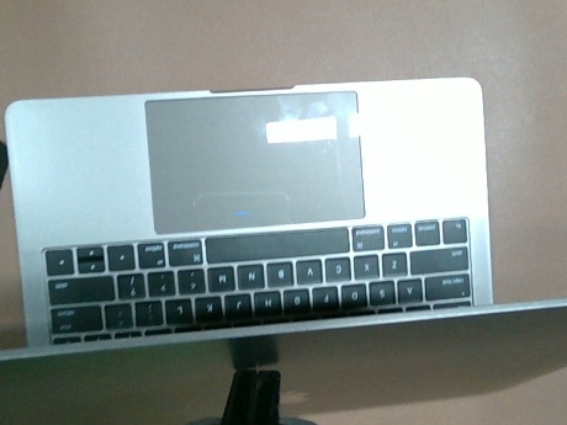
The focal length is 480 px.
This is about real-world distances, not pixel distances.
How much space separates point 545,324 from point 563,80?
0.23m

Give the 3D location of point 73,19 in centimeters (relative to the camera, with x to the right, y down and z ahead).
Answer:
(-13.2, -12.2, 30.2)

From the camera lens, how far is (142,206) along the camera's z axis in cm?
30.0

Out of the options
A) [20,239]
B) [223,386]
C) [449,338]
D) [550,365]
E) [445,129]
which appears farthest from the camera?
[445,129]

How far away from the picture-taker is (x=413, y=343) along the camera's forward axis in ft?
0.54

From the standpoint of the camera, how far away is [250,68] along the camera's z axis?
0.31 m

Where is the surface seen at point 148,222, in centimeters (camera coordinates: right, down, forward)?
(-8.5, 0.6, 30.1)

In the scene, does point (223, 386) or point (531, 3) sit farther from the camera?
point (531, 3)

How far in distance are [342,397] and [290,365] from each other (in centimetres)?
14.9

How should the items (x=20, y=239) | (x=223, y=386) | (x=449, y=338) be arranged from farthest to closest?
(x=20, y=239) > (x=223, y=386) > (x=449, y=338)

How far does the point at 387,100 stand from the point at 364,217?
7.8cm

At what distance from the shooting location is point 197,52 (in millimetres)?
308

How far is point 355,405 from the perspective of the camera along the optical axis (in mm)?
316

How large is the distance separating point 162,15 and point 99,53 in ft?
0.15

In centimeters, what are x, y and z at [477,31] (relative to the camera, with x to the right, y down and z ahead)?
(13.1, -12.2, 32.1)

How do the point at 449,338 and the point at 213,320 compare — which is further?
the point at 213,320

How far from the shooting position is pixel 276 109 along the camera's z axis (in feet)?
1.01

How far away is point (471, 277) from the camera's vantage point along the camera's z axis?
319 mm

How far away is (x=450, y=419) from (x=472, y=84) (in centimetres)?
22.8

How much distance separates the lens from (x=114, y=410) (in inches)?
9.18

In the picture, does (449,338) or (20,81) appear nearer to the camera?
(449,338)

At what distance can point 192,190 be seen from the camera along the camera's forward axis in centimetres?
30.3

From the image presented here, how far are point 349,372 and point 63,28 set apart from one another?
0.27 meters
